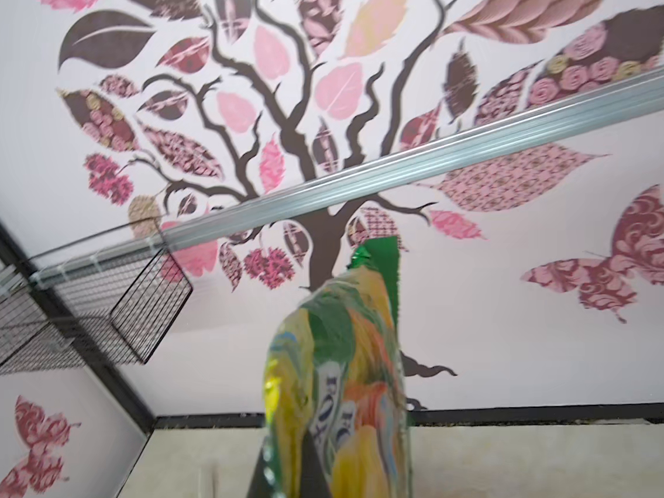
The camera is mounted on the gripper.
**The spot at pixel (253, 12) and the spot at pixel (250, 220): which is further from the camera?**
spot at pixel (250, 220)

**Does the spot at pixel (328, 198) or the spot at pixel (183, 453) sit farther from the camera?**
spot at pixel (183, 453)

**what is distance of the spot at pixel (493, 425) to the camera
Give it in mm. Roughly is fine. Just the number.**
644

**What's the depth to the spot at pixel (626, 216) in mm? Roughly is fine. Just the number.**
498

